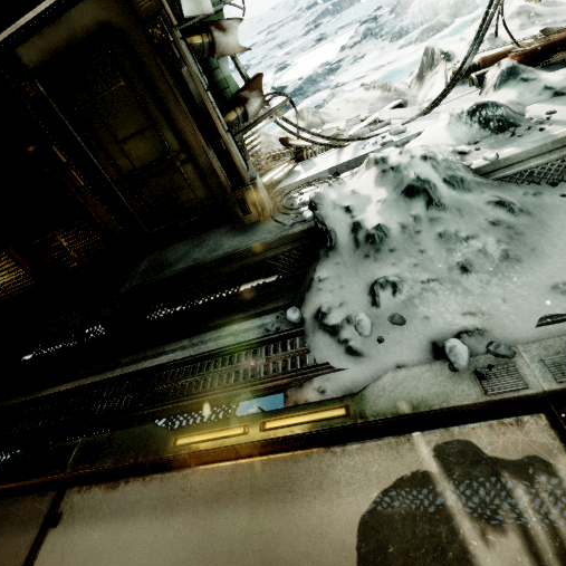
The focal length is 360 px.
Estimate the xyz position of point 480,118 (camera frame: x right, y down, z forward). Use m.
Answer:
(1.91, -1.61, 3.60)

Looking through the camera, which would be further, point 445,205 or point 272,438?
point 445,205

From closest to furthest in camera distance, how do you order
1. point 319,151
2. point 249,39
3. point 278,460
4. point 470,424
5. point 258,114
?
point 470,424, point 278,460, point 258,114, point 319,151, point 249,39

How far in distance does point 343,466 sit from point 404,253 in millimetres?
1690

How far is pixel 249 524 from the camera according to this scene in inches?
87.9

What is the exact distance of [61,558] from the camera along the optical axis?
98.9 inches

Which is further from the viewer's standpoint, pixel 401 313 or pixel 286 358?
pixel 286 358

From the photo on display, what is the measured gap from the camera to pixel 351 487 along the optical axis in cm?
218

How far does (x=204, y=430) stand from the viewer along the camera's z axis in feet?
9.20

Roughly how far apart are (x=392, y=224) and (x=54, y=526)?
144 inches

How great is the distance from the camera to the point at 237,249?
389 centimetres

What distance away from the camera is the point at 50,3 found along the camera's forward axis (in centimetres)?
309

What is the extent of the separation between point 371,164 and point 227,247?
176 cm

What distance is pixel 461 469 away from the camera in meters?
2.05

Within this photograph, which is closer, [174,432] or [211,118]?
[174,432]

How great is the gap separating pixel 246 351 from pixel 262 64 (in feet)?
82.1

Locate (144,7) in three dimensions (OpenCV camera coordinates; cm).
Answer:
(-128, -253, 306)

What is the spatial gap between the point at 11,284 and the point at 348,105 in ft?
22.9

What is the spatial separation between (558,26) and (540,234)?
4.60 metres

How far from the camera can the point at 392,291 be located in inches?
114

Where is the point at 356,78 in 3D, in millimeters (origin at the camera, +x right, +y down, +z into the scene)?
(2314, -6592, 11431)

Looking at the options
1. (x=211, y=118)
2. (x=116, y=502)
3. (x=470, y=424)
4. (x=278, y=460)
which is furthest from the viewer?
(x=211, y=118)

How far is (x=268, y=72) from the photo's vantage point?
2157 cm
